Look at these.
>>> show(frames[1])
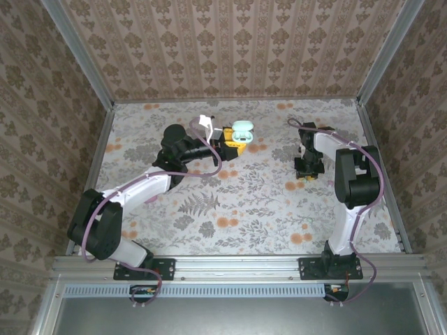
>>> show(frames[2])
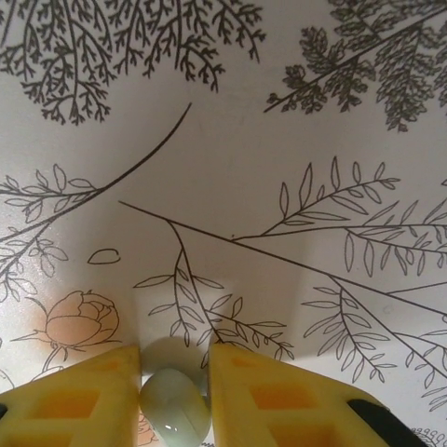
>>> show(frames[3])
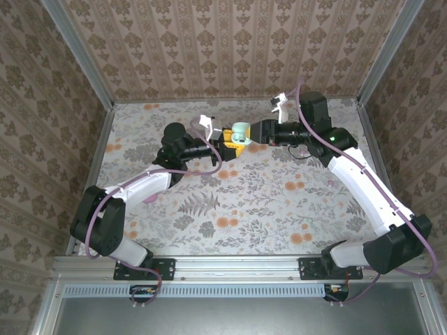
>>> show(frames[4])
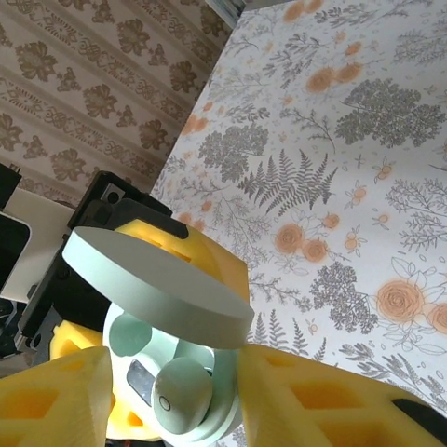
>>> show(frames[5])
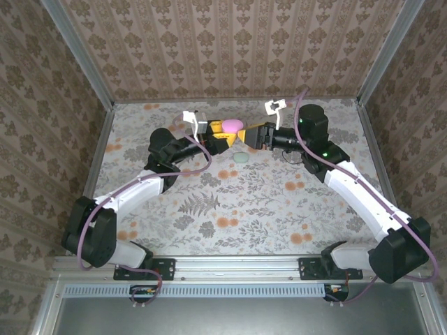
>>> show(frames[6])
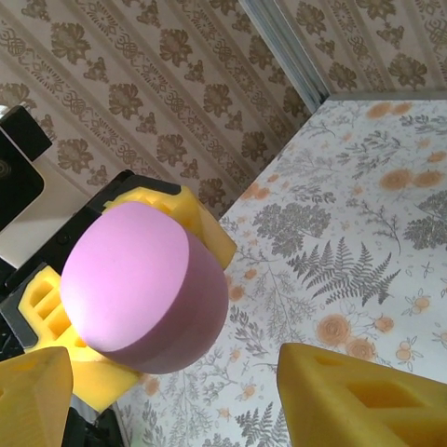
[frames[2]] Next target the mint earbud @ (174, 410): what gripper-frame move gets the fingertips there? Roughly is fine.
0cm to the left, 0cm down and 1cm back in the gripper frame.
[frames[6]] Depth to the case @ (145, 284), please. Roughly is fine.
That's 9cm.
